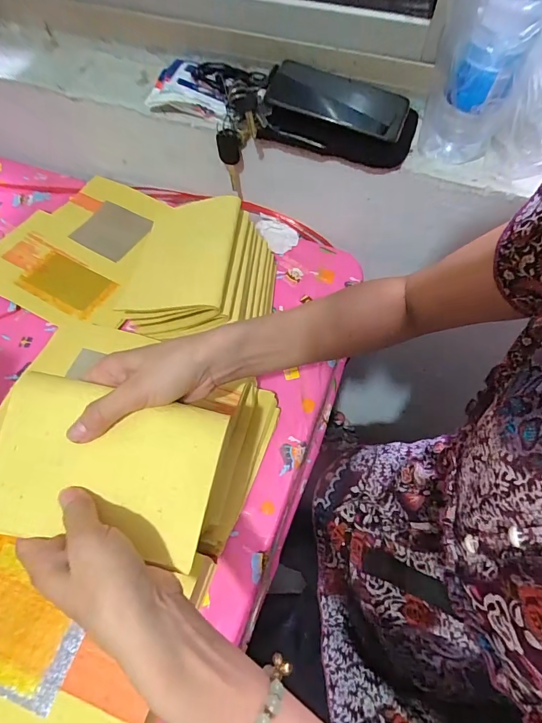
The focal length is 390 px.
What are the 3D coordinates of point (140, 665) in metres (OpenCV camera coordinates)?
(-0.068, 0.158, 0.208)

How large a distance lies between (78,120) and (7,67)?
0.137 m

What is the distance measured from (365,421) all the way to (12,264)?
825 millimetres

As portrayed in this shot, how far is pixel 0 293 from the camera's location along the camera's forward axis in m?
0.546

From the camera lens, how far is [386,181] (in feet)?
1.569

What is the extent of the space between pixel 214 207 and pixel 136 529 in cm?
36.4

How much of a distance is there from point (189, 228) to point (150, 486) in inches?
13.49

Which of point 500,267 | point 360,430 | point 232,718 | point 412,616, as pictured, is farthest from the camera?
point 360,430

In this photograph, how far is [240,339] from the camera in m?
0.316

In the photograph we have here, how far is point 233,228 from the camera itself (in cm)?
48.9

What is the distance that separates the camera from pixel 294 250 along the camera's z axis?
22.32 inches

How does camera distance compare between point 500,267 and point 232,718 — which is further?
point 500,267

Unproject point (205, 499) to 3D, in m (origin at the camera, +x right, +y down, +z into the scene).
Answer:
(-0.046, 0.097, 0.280)

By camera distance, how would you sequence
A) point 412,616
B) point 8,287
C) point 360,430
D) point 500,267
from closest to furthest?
point 500,267, point 412,616, point 8,287, point 360,430

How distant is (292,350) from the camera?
13.83 inches

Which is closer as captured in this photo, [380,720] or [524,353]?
[524,353]

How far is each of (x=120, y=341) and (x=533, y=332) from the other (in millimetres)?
379

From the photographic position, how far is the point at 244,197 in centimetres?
58.3

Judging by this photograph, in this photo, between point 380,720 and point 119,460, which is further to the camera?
point 380,720

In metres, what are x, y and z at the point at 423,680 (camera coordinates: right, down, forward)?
(0.146, 0.304, 0.383)

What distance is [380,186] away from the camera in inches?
19.15

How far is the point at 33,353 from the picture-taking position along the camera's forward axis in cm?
50.9

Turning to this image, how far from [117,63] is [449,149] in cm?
53.8
